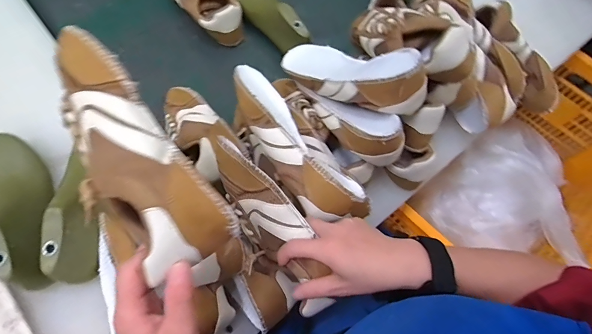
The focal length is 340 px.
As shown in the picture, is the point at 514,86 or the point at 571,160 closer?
the point at 514,86

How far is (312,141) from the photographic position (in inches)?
18.75

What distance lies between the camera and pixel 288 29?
2.051 feet

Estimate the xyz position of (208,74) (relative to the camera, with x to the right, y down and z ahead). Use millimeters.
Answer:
(-174, -184, 699)

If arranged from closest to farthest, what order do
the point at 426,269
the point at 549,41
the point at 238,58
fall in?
the point at 426,269 → the point at 238,58 → the point at 549,41

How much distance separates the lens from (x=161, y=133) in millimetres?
272

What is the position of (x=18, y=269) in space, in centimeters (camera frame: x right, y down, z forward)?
(-34.0, 12.6, 43.3)

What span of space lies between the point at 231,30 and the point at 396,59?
1.226 ft

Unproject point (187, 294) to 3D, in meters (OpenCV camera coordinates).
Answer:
(-0.081, 0.095, 0.257)

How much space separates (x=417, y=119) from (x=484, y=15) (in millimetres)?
300

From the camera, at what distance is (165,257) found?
26.0cm

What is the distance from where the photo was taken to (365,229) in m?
0.355

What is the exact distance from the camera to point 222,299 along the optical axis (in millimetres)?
439

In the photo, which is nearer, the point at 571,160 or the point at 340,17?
the point at 340,17

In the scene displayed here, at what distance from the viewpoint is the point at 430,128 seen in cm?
47.6

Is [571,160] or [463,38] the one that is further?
[571,160]

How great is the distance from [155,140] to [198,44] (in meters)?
0.502

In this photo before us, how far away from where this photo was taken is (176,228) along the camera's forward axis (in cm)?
25.4

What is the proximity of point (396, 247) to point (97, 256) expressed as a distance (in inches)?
15.44

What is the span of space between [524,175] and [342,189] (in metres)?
0.514

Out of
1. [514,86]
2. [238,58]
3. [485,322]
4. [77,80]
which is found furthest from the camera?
[238,58]

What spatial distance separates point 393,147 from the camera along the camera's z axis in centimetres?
43.1

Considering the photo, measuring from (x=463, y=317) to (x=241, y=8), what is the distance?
2.107ft
